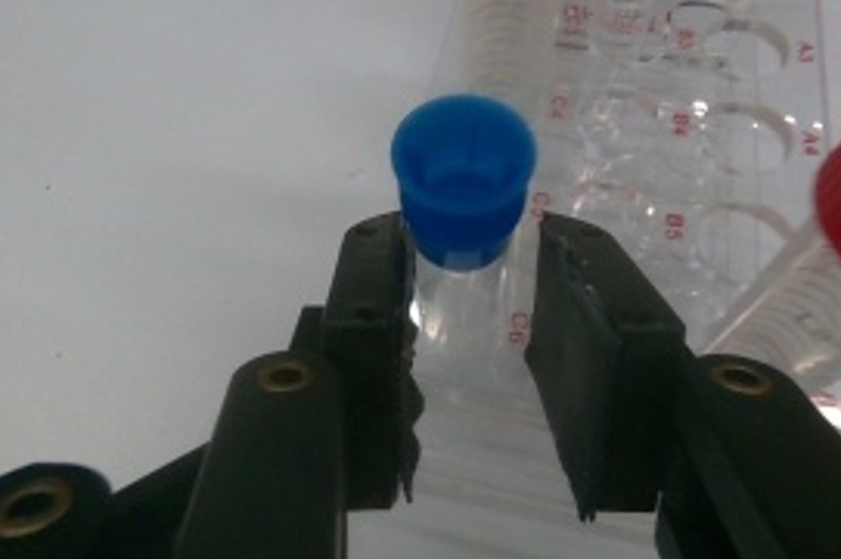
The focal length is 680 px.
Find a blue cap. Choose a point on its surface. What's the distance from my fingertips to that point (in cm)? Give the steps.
Where the fingertips would meet: at (458, 287), depth ≈ 11.2 cm
Blue cap: at (463, 141), depth ≈ 7.3 cm
Forward = object depth - fingertip depth = 7.3 - 11.2 = -3.9 cm
Right of the fingertips ≈ -0.3 cm
Down from the fingertips ≈ -1.9 cm
Straight-line distance = √(forward² + right² + down²) = √((-3.9)² + (-0.3)² + (-1.9)²) = 4.3 cm
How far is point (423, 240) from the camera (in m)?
0.08
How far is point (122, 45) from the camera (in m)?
0.26
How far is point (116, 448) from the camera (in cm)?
18.1
